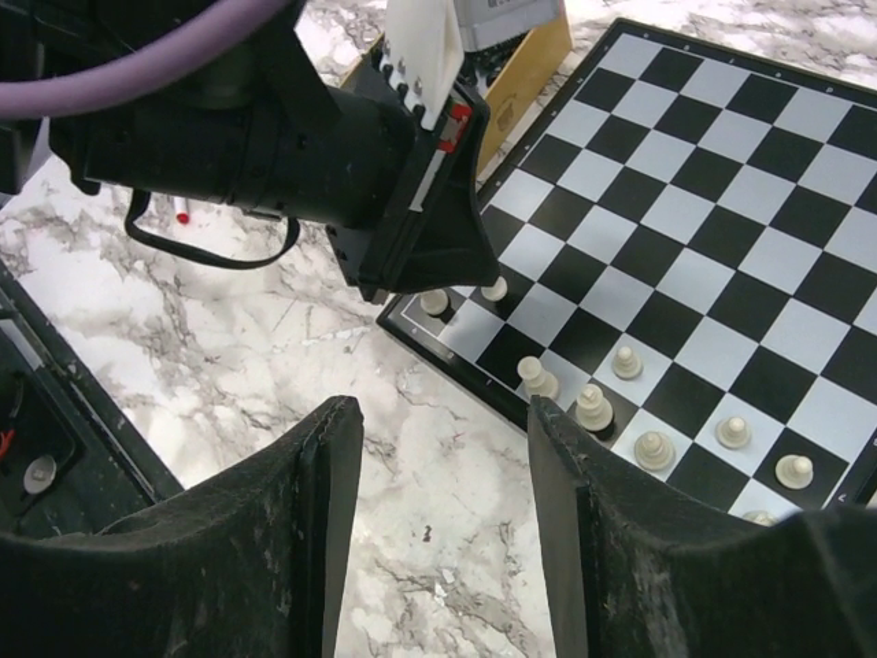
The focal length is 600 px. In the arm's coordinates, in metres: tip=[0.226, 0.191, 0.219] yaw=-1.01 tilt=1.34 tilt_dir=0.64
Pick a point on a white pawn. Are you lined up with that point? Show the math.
White pawn: pixel (792, 466)
Spot straight below the gripper: (564, 520)
Offset right in the image: about 0.112 m
Offset up in the image: about 0.016 m
Image right, in the arm's axes = (cos(yaw), sin(yaw)) = (cos(-1.01), sin(-1.01)) = (0.532, -0.847)
Image up, in the arm's axes = (-sin(yaw), cos(yaw)) = (0.847, 0.532)
Move = offset right * image right + offset up * image up = 0.112 * (0.532, -0.847) + 0.016 * (0.847, 0.532) = (0.073, -0.086) m
New position = tip + move = (0.226, 0.191) + (0.073, -0.086) = (0.299, 0.105) m
Distance to move = sqrt(0.073^2 + (-0.086)^2) = 0.113 m
Lined up (within 0.02 m)? 0.113 >= 0.02, so no
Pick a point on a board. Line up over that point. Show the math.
Board: pixel (757, 222)
Spot straight below the gripper: (564, 520)
Offset right in the image: about 0.124 m
Offset up in the image: about 0.156 m
Image right, in the arm's axes = (cos(yaw), sin(yaw)) = (cos(-1.01), sin(-1.01)) = (0.532, -0.847)
Image up, in the arm's axes = (-sin(yaw), cos(yaw)) = (0.847, 0.532)
Move = offset right * image right + offset up * image up = 0.124 * (0.532, -0.847) + 0.156 * (0.847, 0.532) = (0.198, -0.022) m
New position = tip + move = (0.226, 0.191) + (0.198, -0.022) = (0.424, 0.169) m
Distance to move = sqrt(0.198^2 + (-0.022)^2) = 0.199 m
Lined up before moving (within 0.02 m)? 0.199 >= 0.02, so no
